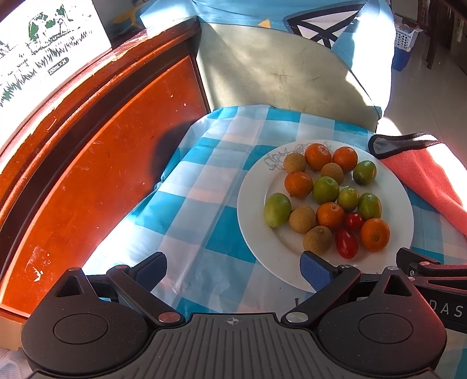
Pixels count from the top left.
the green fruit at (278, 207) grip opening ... 26 mm
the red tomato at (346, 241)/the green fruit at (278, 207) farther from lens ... the green fruit
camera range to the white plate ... 203 mm
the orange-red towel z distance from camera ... 201 mm
